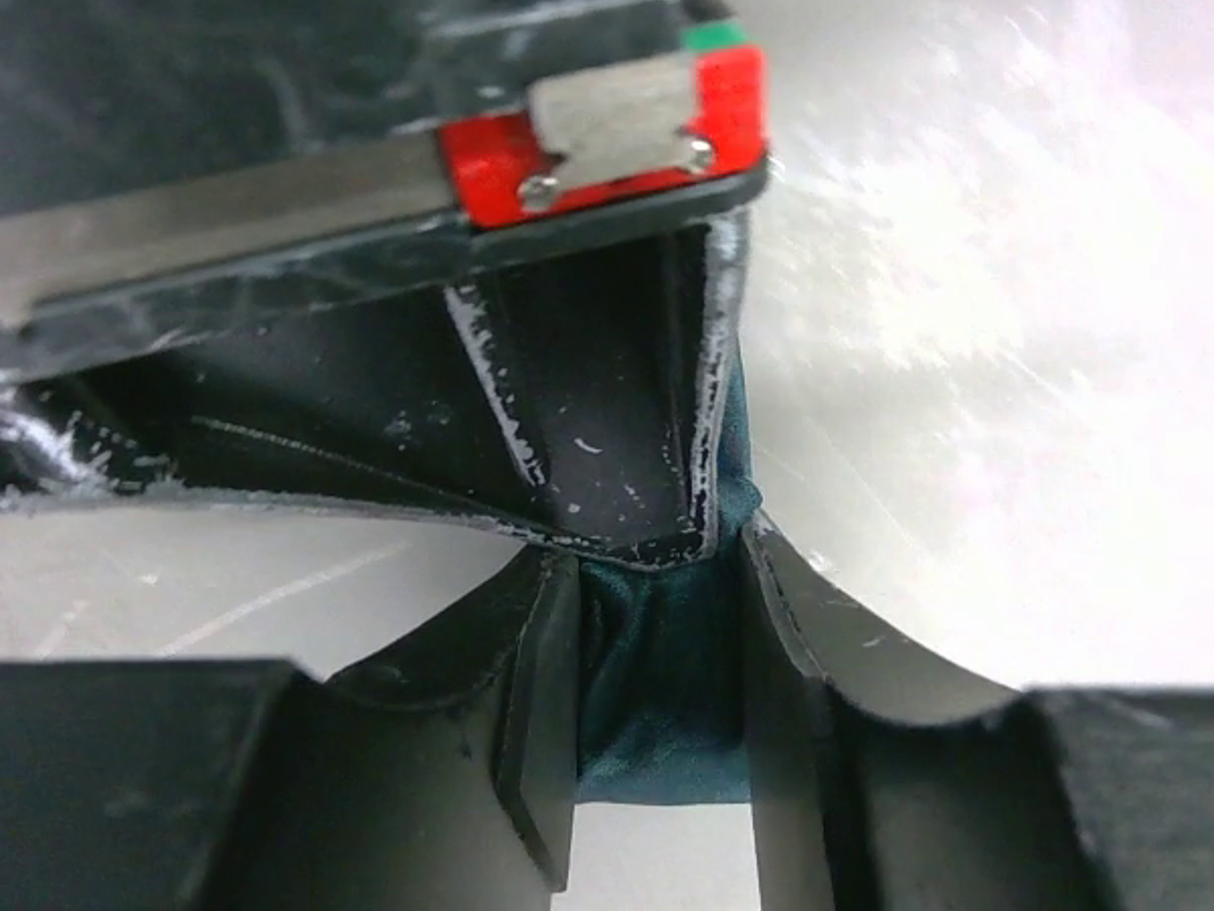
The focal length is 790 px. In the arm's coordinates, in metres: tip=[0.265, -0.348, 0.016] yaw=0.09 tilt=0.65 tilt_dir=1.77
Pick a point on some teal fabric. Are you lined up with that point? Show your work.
Teal fabric: at (658, 699)
Spot straight below the gripper: (662, 528)
Error right in the image: about 0.002 m
Error up in the image: about -0.017 m
Image right, in the arm's axes = (cos(yaw), sin(yaw)) = (cos(0.09), sin(0.09)) = (0.996, 0.090)
Image up, in the arm's axes = (-sin(yaw), cos(yaw)) = (-0.090, 0.996)
Move = error right * image right + error up * image up = 0.002 * (0.996, 0.090) + (-0.017) * (-0.090, 0.996) = (0.004, -0.017) m
Goal = tip + move = (0.265, -0.348) + (0.004, -0.017) = (0.269, -0.365) m
Distance to move = sqrt(0.004^2 + (-0.017)^2) = 0.017 m
Lined up (within 0.02 m)? 0.017 < 0.02, so yes
